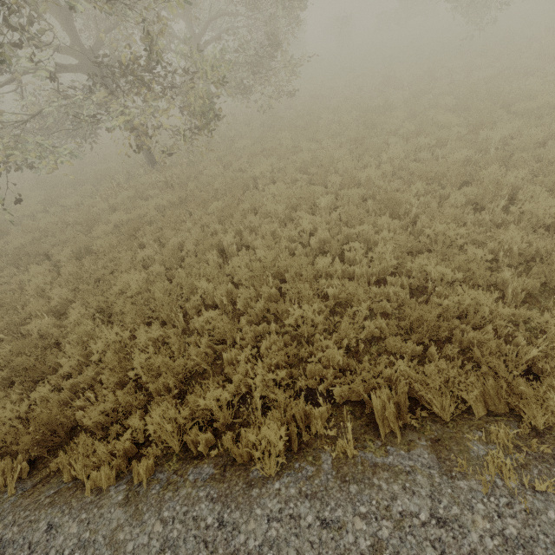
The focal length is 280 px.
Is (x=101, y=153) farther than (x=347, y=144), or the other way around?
(x=101, y=153)

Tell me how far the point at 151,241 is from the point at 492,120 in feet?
34.2

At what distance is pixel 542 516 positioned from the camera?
2.28m

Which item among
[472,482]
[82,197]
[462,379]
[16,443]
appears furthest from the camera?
[82,197]

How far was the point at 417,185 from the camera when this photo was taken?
6.67 m

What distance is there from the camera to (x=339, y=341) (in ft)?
14.1

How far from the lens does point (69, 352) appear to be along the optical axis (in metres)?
5.09

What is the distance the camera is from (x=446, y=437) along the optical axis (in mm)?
3037

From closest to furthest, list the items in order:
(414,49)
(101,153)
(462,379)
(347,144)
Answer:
(462,379) → (347,144) → (101,153) → (414,49)

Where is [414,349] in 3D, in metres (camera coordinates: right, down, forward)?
(1.95, 1.03, 3.93)

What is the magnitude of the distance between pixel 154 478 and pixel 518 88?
49.8 ft

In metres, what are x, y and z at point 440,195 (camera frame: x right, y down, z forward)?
(3.84, -1.94, 6.56)

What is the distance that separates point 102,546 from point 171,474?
807 millimetres

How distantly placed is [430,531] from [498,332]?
280 cm

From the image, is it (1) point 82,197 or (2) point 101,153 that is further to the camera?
(2) point 101,153

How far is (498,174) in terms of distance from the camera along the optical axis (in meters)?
6.04

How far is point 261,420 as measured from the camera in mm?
3682

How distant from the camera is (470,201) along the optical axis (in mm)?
6133

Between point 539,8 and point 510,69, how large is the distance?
15485 millimetres

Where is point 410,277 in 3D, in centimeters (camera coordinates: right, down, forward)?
(245, 1, 511)

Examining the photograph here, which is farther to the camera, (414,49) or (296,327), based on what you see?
(414,49)

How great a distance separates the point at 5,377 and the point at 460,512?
24.4ft

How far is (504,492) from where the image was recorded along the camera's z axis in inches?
96.0
